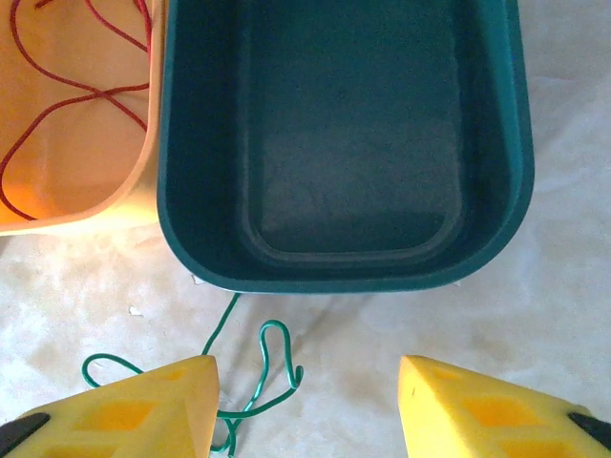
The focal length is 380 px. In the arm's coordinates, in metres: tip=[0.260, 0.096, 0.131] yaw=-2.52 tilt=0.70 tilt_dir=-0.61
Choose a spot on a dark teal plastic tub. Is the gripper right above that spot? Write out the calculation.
Dark teal plastic tub: at (347, 143)
Where the gripper would land: (365, 338)
Offset right in the image ≈ -0.006 m
Offset up in the image ≈ 0.114 m
Image right, in the arm's axes = (cos(yaw), sin(yaw)) = (cos(-2.52), sin(-2.52)) = (-0.813, -0.582)
Image up, in the arm's axes = (-sin(yaw), cos(yaw)) = (0.582, -0.813)
Move = offset right · image right + offset up · image up = -0.006 · (-0.813, -0.582) + 0.114 · (0.582, -0.813) = (0.071, -0.089) m
Goal = tip + move = (0.260, 0.096) + (0.071, -0.089) = (0.331, 0.007) m
Distance to move = √(0.071² + (-0.089)²) = 0.114 m
Lined up (within 0.02 m)? 0.114 ≥ 0.02, so no
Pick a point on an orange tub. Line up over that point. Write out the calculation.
Orange tub: at (83, 172)
Where the gripper would land: (365, 338)
Offset right in the image ≈ -0.200 m
Offset up in the image ≈ 0.115 m
Image right, in the arm's axes = (cos(yaw), sin(yaw)) = (cos(-2.52), sin(-2.52)) = (-0.813, -0.582)
Image up, in the arm's axes = (-sin(yaw), cos(yaw)) = (0.582, -0.813)
Move = offset right · image right + offset up · image up = -0.200 · (-0.813, -0.582) + 0.115 · (0.582, -0.813) = (0.230, 0.023) m
Goal = tip + move = (0.260, 0.096) + (0.230, 0.023) = (0.490, 0.119) m
Distance to move = √(0.230² + 0.023²) = 0.231 m
Lined up before moving (within 0.02 m)? 0.231 ≥ 0.02, so no
